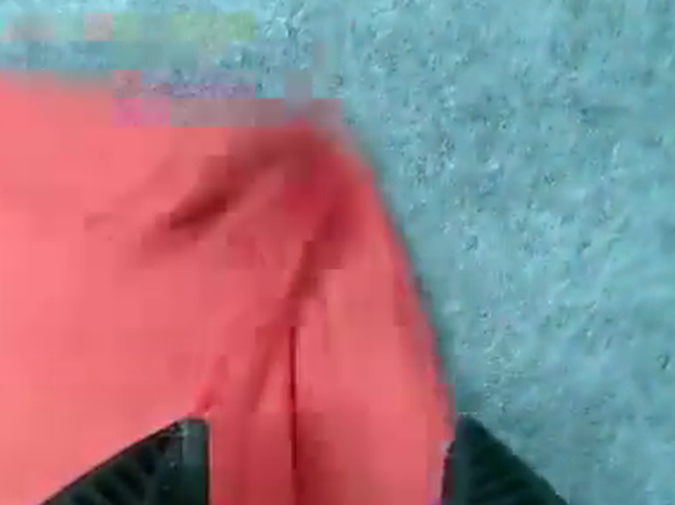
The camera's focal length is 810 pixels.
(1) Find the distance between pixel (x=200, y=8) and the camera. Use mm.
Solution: 166mm
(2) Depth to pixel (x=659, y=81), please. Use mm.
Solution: 182mm
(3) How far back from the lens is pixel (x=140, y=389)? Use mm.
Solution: 166mm
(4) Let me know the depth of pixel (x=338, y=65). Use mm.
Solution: 173mm
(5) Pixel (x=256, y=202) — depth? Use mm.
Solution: 173mm
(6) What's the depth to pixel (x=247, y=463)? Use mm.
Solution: 164mm
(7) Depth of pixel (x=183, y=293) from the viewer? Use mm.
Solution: 166mm
